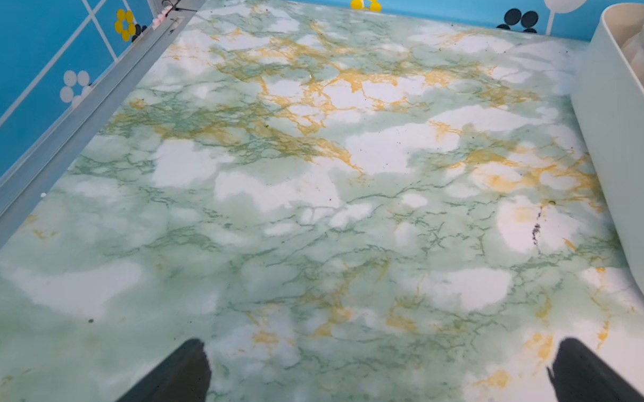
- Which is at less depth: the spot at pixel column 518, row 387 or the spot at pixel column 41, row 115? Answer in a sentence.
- Comparing how far the spot at pixel column 518, row 387 and the spot at pixel column 41, row 115 are from the camera, the nearer is the spot at pixel column 518, row 387.
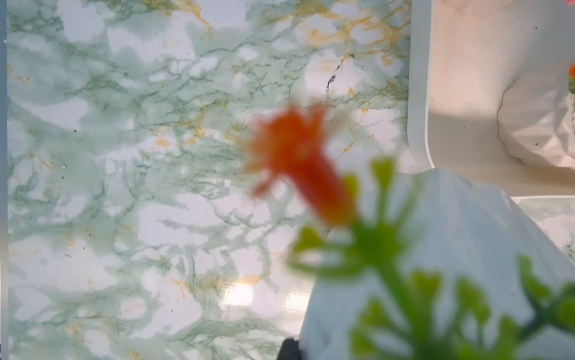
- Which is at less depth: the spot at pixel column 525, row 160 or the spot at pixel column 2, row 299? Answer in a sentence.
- Comparing how far the spot at pixel column 525, row 160 and the spot at pixel column 2, row 299 are from the camera, the nearer is the spot at pixel column 525, row 160.
